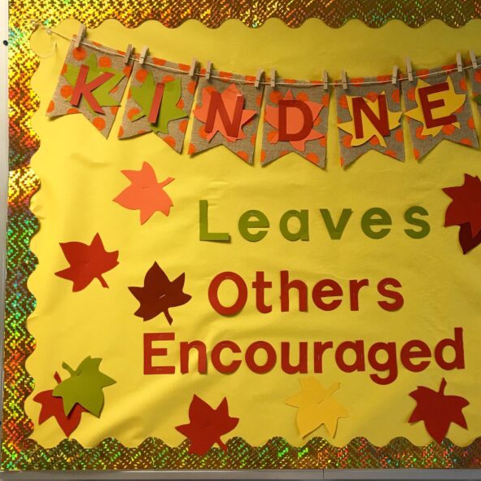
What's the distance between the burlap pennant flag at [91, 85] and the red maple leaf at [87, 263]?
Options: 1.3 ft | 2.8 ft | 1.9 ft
1.3 ft
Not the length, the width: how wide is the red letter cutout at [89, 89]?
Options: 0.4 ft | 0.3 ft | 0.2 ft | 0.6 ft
0.3 ft
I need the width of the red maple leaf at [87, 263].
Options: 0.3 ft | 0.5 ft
0.5 ft
